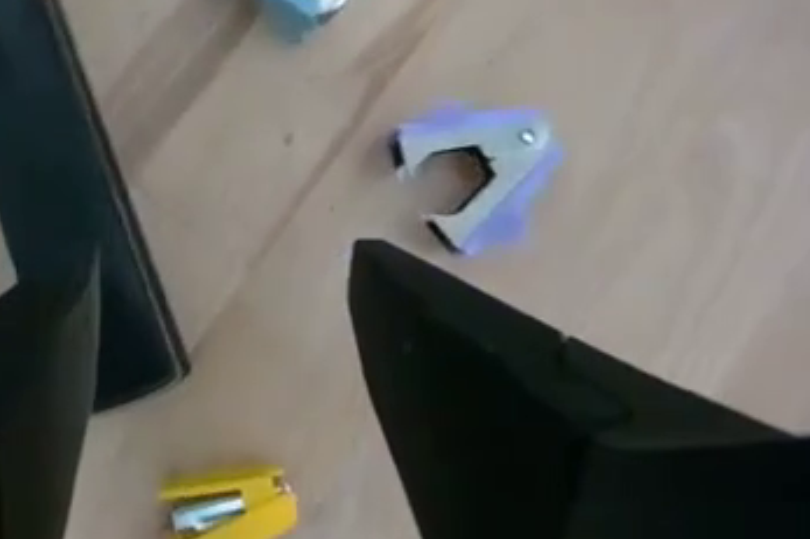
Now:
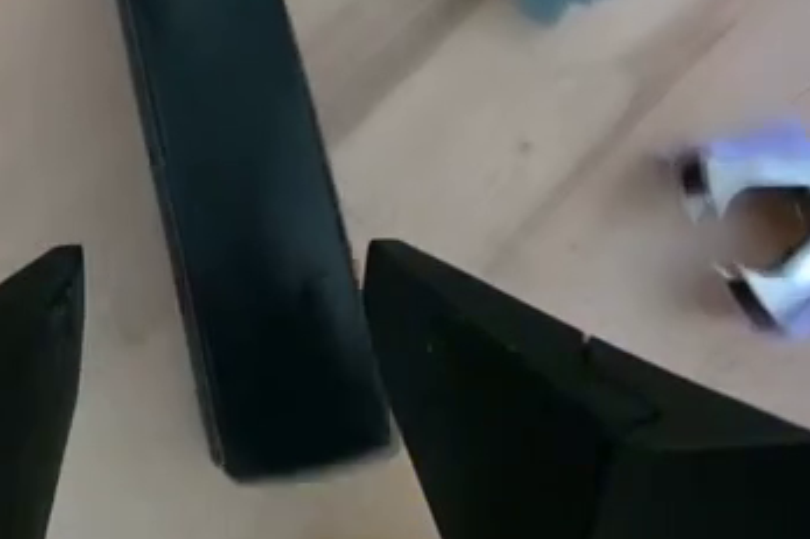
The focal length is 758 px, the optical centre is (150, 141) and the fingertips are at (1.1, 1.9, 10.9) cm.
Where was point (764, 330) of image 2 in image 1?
[453, 253]
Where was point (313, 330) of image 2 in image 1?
[116, 301]
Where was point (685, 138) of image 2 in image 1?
[401, 117]
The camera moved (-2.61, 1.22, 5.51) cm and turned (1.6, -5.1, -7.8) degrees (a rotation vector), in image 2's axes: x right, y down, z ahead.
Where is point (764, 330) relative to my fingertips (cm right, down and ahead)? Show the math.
Match in image 1: (453, 253)
Lens distortion: small
With the camera's turn undone = (453, 253) rotated by (-1.6, 5.1, 7.8) degrees = (515, 326)
Disparity in x = 515 − 764 = -249 px
Pixels from centre = 515 − 150 = 365 px
Depth = (focal length × move right − pixels from centre × move ahead) / disparity = (758 × (-2.61) − 365 × 5.51) / (-249) = (-1978.38 − 2011.15) / (-249) = -3989.53 / (-249) = 16.0 cm
Right of the camera = (x − centre x) × depth / focal length = (764 − 150) × 16.0 / 758 = 13.0 cm
Down from the camera = (y − centre y) × depth / focal length = (330 − 141) × 16.0 / 758 = 4.0 cm
From the fingertips = (right, down, depth) − fingertips = (13.0, 4.0, 16.0) − (1.1, 1.9, 10.9) = (11.9, 2.1, 5.1) cm
If I closed now, would that point be between the fingertips? no
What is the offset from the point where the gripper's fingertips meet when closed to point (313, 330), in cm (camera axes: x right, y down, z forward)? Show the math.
Match in image 1: (116, 301)
Lens distortion: small
With the camera's turn undone = (116, 301) rotated by (-1.6, 5.1, 7.8) degrees = (160, 321)
Disparity in x = 160 − 313 = -153 px
Pixels from centre = 160 − 150 = 10 px
Depth = (focal length × move right − pixels from centre × move ahead) / disparity = (758 × (-2.61) − 10 × 5.51) / (-153) = (-1978.38 − 55.1) / (-153) = -2033.48 / (-153) = 13.3 cm
Right of the camera = (x − centre x) × depth / focal length = (313 − 150) × 13.3 / 758 = 2.9 cm
Down from the camera = (y − centre y) × depth / focal length = (330 − 141) × 13.3 / 758 = 3.3 cm
From the fingertips = (right, down, depth) − fingertips = (2.9, 3.3, 13.3) − (1.1, 1.9, 10.9) = (1.8, 1.4, 2.4) cm
If I closed now, would that point be between the fingertips? no
